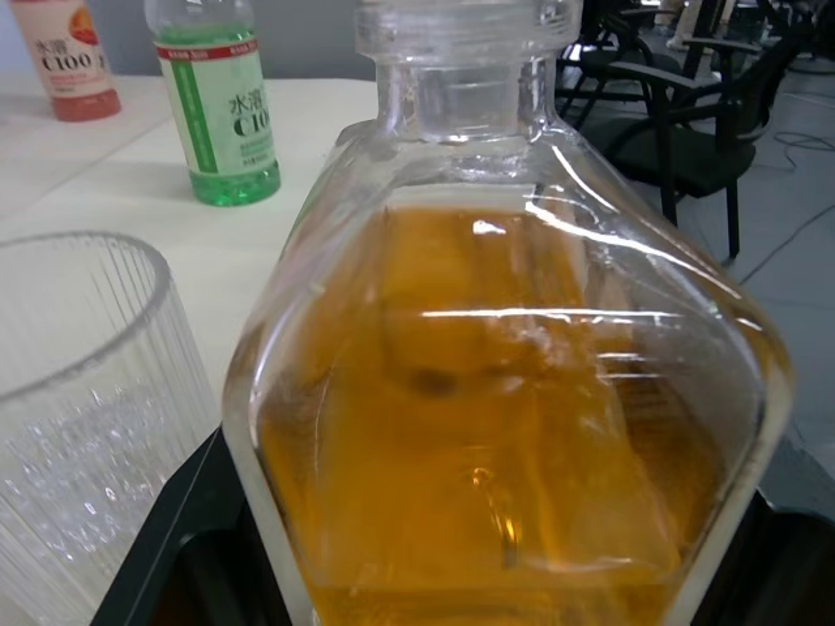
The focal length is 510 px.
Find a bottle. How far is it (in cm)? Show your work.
Position in the image: (206, 44)
Endpoints: (173, 106), (264, 91)
Span in the image = √((264 − 173)² + (106 − 91)²) = 92 px
Real span ≈ 5.9 cm
Depth = focal length × real span ÷ span in the image = 510 × 5.9 ÷ 92 = 32.7 cm
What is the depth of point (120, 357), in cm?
10.2
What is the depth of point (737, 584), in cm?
6.5
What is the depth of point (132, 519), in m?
0.12
